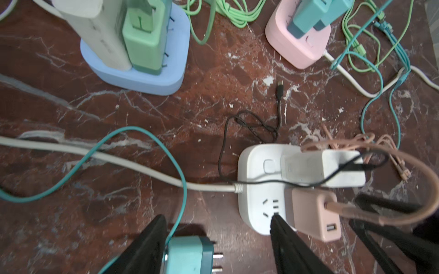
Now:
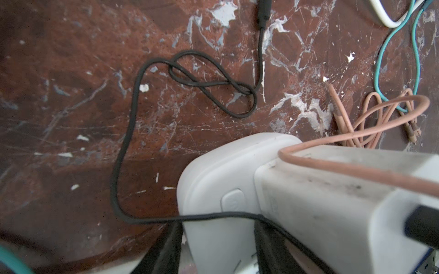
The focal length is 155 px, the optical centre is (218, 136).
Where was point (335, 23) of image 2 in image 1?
[328, 90]
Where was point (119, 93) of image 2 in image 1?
[222, 106]
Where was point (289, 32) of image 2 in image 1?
[300, 91]
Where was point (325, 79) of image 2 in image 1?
[323, 119]
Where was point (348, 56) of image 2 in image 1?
[339, 109]
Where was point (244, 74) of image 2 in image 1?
[275, 108]
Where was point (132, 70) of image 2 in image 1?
[228, 98]
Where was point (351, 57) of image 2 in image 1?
[341, 110]
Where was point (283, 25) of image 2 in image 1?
[297, 88]
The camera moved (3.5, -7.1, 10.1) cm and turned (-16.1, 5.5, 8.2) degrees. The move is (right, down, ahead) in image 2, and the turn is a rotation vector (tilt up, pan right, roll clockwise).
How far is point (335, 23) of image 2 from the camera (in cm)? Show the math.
Same point in image 1: (328, 90)
Lens distortion: small, but non-square pixels can throw off triangulation
Estimated depth ~ 16.1 cm
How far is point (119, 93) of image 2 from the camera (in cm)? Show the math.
Same point in image 1: (222, 106)
Lens distortion: small
Corrected for the turn = (222, 106) rotated by (16.1, -5.5, -8.2) degrees = (199, 58)
Shift in x = 199 - 119 = 80 px
Pixels from centre = 199 - 218 = -19 px
Depth = (focal length * move right - pixels from centre * move ahead) / shift = (155 * 3.5 - (-19) * 10.1) / 80 = (542.5 - (-191.9)) / 80 = 734.4 / 80 = 9.2 cm
